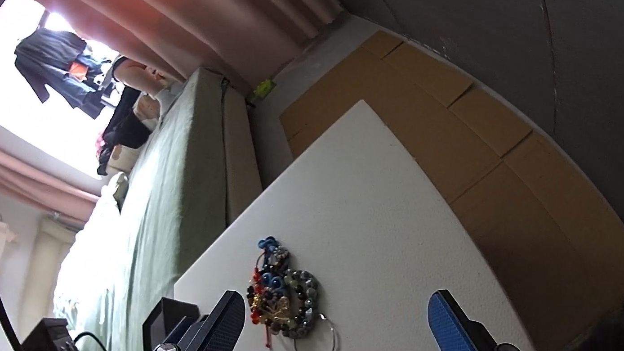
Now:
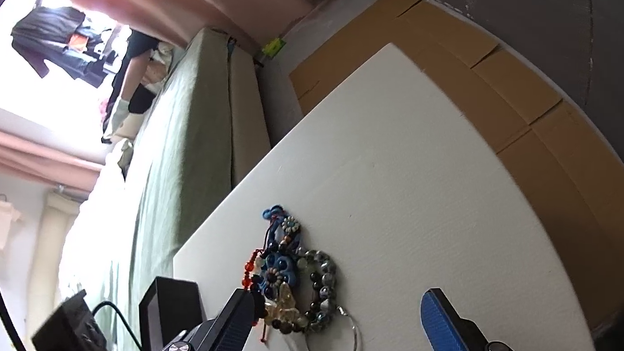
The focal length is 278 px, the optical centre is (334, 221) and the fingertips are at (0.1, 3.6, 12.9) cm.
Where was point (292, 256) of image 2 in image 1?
[283, 276]
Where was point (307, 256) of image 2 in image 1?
[294, 275]
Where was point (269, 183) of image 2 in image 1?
[262, 218]
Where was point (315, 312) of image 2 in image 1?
[301, 318]
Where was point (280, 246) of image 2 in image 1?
[272, 269]
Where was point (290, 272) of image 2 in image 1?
[283, 289]
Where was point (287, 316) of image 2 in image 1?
[280, 320]
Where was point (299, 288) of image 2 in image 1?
[289, 301]
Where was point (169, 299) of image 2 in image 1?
[173, 318]
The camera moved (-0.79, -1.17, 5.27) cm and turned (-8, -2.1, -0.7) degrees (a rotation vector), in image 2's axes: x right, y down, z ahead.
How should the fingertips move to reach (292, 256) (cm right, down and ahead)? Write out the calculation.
In image 1: (283, 276)
Lens distortion: small
Corrected for the turn = (283, 276) rotated by (8, 2.1, 0.7) degrees = (294, 236)
Shift in y = 236 - 256 = -20 px
Pixels from centre = 236 - 221 = 15 px
Depth = (focal length · move down - pixels from centre · move ahead) / shift = (278 · (-1.17) - 15 · 5.27) / (-20) = (-325.26 - 79.05) / (-20) = -404.31 / (-20) = 20.2 cm
Right of the camera = (x - centre x) · depth / focal length = (292 - 334) · 20.2 / 278 = -3.1 cm
Down from the camera = (y - centre y) · depth / focal length = (256 - 221) · 20.2 / 278 = 2.5 cm
Offset = (right, down, depth) - fingertips = (-3.1, 2.5, 20.2) - (0.1, 3.6, 12.9) = (-3.2, -1.1, 7.3) cm
If I closed now, would that point be between the fingertips? no
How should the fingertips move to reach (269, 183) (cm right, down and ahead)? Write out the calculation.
In image 1: (262, 218)
Lens distortion: small
Corrected for the turn = (262, 218) rotated by (8, 2.1, 0.7) degrees = (272, 178)
Shift in y = 178 - 183 = -5 px, too small to triangulate
Depth by eye ≈ 27.3 cm
Right of the camera = (x - centre x) · depth / focal length = (269 - 334) · 27.3 / 278 = -6.4 cm
Down from the camera = (y - centre y) · depth / focal length = (183 - 221) · 27.3 / 278 = -3.7 cm
Offset = (right, down, depth) - fingertips = (-6.4, -3.7, 27.3) - (0.1, 3.6, 12.9) = (-6.5, -7.3, 14.4) cm
If I closed now, would that point be between the fingertips? no
